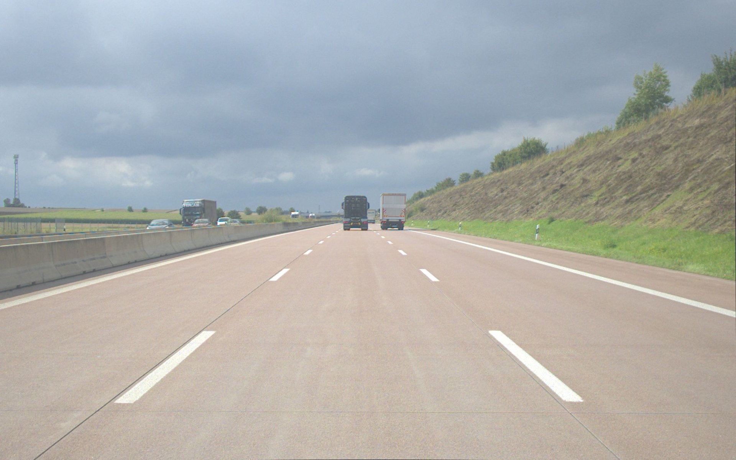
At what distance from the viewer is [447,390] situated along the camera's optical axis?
11.1 meters

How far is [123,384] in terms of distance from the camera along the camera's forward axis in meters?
11.3

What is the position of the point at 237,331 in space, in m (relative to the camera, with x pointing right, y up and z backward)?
(-1.60, -1.31, -16.44)

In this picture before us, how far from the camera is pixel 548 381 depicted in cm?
1174

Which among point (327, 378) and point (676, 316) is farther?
point (676, 316)

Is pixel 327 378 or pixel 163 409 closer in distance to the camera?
pixel 163 409

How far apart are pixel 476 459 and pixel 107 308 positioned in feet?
42.3

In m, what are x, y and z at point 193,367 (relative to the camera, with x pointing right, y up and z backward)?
(-1.64, -1.35, -12.53)

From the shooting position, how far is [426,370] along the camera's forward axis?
12.5 m

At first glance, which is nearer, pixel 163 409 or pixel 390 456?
pixel 390 456

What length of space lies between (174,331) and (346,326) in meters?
2.26

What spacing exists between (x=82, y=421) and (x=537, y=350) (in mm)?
6388

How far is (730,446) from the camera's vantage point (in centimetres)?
860

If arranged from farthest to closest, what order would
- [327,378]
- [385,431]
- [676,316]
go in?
[676,316], [327,378], [385,431]

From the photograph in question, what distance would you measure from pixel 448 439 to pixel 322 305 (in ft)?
39.7

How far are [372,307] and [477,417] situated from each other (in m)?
10.9

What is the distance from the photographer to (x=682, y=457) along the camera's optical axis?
8.24 metres

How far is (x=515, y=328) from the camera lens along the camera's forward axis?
16.9 m

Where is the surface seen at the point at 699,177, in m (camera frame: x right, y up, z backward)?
(17.27, 2.48, -68.02)

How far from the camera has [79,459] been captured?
8.07 m

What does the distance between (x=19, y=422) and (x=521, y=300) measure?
550 inches

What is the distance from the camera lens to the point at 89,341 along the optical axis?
49.5ft

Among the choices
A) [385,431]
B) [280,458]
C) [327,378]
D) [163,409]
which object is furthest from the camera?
[327,378]
